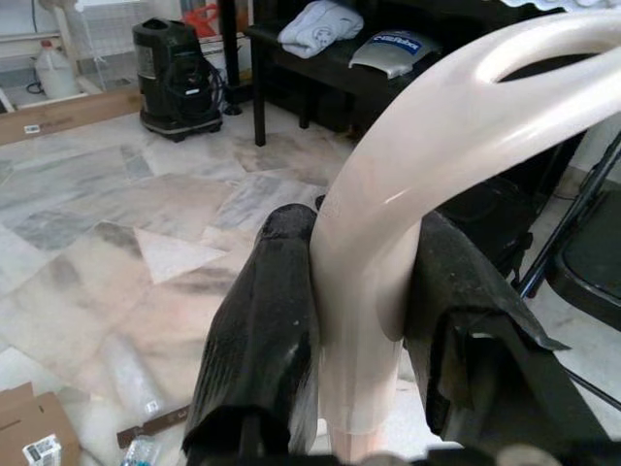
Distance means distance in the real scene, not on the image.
| point-to-point distance pixel column 385, row 59–pixel column 539, row 99 | 105.0 cm |
| real distance pixel column 179, row 390 to pixel column 216, row 451 | 84.1 cm |
| pixel column 378, row 310 depth value | 7.2 cm |
| pixel column 179, row 390 distance to camera | 81.3 cm |
